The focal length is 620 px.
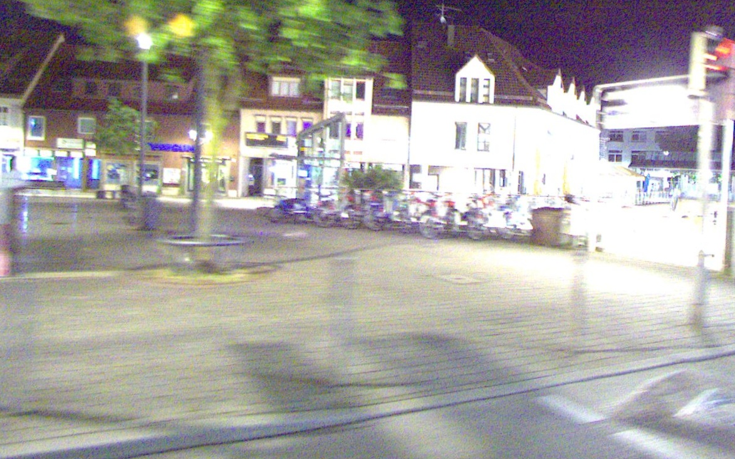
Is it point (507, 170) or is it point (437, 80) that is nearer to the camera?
point (437, 80)

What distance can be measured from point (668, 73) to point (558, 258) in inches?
159

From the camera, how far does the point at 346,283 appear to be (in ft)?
26.9

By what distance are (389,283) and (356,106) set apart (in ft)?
122

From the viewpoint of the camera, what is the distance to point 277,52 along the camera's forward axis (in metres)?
8.34

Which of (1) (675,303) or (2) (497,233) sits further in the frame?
(2) (497,233)

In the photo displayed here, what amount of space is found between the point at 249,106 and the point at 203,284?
3890 centimetres

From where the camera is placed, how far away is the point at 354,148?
44.7 m

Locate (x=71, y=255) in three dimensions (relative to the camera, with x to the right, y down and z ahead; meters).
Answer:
(-4.47, 0.37, 9.87)

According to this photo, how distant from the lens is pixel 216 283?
25.9 ft

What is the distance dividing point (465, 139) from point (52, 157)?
1161 inches

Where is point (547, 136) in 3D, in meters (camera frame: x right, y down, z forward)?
(14.19, -7.00, 47.31)

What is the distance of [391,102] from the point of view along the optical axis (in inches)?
1769

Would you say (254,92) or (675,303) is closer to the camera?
(675,303)

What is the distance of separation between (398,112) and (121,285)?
3866 cm

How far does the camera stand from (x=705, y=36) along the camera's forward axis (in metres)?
6.10

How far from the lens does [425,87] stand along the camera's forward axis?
145 feet

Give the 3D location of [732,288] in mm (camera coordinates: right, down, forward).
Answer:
(5243, 828, 8516)

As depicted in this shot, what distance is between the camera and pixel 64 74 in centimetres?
4686

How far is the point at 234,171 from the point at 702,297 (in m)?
40.4

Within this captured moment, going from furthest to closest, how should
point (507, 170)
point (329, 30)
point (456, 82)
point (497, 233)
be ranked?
point (507, 170) → point (456, 82) → point (497, 233) → point (329, 30)

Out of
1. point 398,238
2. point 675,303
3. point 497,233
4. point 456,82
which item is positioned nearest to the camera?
point 675,303

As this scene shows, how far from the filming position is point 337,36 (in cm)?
880
